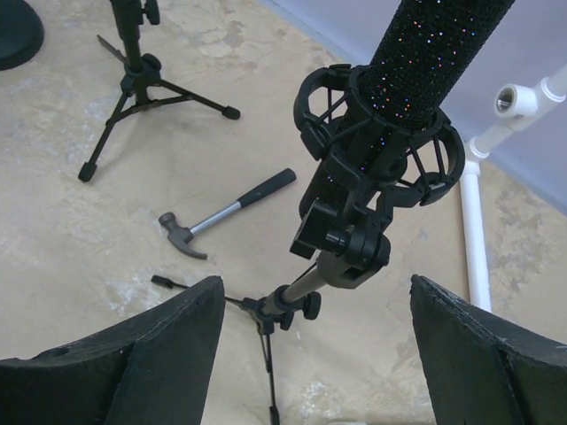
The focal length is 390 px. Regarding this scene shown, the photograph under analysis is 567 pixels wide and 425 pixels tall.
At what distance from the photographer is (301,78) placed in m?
0.548

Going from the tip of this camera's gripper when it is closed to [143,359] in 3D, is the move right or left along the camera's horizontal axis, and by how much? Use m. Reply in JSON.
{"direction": "left", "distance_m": 0.042}

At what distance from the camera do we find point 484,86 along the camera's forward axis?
1.674 feet

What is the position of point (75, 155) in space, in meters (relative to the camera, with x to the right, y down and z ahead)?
(-0.226, -0.063, 0.445)

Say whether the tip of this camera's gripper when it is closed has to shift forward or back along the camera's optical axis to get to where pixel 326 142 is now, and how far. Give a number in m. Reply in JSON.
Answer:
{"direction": "forward", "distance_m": 0.026}

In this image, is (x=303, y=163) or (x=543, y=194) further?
(x=543, y=194)

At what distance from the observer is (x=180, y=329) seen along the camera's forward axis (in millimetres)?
102

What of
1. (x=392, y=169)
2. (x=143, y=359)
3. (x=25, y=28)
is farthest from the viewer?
(x=25, y=28)

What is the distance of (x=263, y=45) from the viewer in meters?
0.553

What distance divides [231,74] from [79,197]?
242mm

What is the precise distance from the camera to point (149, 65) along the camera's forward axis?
0.423m

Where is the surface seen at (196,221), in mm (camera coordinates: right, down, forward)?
(-97, 11, 448)

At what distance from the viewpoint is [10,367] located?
0.160 ft

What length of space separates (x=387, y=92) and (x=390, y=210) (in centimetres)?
5.3

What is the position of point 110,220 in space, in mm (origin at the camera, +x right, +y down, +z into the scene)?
(-183, 8, 429)

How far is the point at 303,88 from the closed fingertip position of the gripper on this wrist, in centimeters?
10.1

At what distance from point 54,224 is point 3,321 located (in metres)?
0.100

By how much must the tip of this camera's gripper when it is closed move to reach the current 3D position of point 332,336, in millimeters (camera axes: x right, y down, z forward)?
(43, 113, 287)

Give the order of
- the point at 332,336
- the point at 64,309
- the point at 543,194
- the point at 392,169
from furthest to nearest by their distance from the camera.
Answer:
the point at 543,194 → the point at 332,336 → the point at 64,309 → the point at 392,169

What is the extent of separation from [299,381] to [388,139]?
0.321 metres

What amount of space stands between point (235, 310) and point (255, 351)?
4.9 centimetres

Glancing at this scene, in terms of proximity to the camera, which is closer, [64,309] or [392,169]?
[392,169]

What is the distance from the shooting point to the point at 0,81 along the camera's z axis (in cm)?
45.6

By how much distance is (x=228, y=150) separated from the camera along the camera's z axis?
485 millimetres

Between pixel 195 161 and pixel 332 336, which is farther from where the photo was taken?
pixel 195 161

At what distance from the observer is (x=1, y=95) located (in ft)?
1.479

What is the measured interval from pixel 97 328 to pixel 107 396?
36.6cm
